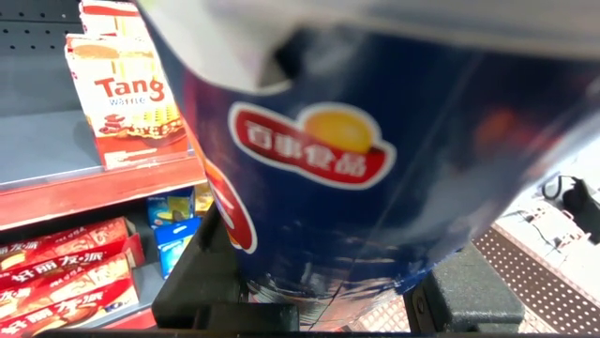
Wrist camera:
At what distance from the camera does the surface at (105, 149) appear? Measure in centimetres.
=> 33.5 centimetres
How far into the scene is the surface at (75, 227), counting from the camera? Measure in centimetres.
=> 59.9 centimetres
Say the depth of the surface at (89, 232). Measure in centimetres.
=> 59.3 centimetres
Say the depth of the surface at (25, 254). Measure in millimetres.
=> 544 millimetres
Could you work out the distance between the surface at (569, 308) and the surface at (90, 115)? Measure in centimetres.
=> 69.9 centimetres
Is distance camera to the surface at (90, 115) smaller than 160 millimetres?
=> nope
